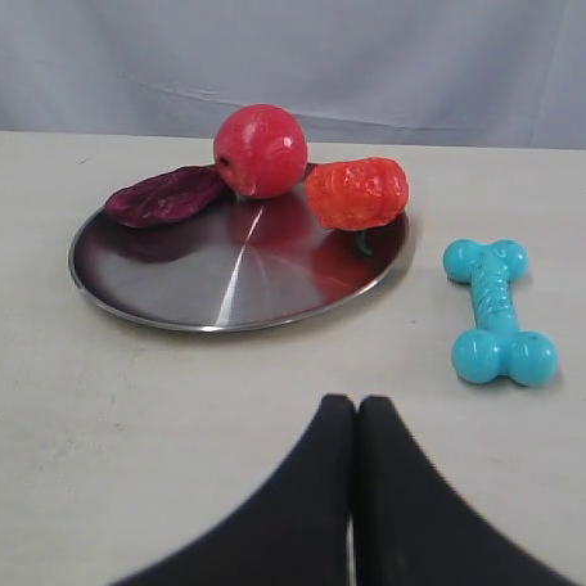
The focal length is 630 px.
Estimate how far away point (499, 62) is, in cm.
97.1
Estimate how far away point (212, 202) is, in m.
0.578
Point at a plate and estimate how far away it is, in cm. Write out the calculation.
Location: (247, 264)
Endpoints: (75, 281), (407, 243)
Apparent size = √((407 - 75)² + (281 - 243)²) = 334 px
True size ≈ 24.4 cm
Distance = focal length × true size / apparent size = 630 × 24.4 / 334 = 46.0 cm
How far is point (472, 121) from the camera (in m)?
1.035
